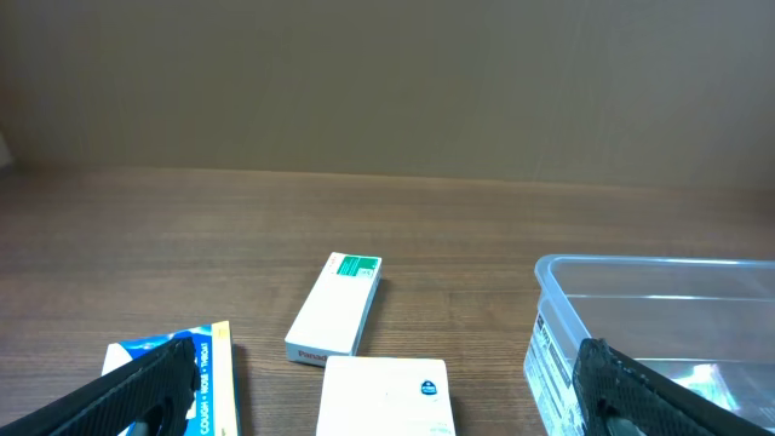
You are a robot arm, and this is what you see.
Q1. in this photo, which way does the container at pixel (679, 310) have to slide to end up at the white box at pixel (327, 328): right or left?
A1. Left

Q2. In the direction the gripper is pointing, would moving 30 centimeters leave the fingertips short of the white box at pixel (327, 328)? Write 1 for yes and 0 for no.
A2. 0

